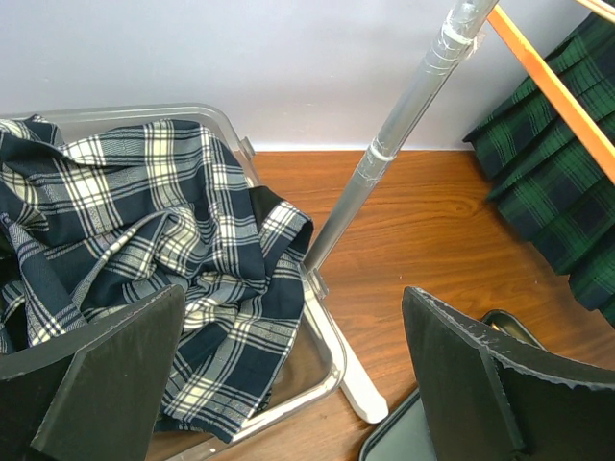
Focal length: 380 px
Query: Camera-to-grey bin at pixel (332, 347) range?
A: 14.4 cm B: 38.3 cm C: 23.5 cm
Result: B: 38.3 cm
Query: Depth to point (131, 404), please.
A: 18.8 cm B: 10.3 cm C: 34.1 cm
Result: B: 10.3 cm
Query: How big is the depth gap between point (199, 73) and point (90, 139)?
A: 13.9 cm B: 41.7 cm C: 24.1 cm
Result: A: 13.9 cm
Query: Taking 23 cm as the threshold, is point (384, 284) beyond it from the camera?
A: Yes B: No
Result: A: Yes
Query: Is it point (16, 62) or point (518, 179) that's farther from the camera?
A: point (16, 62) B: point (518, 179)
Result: B: point (518, 179)
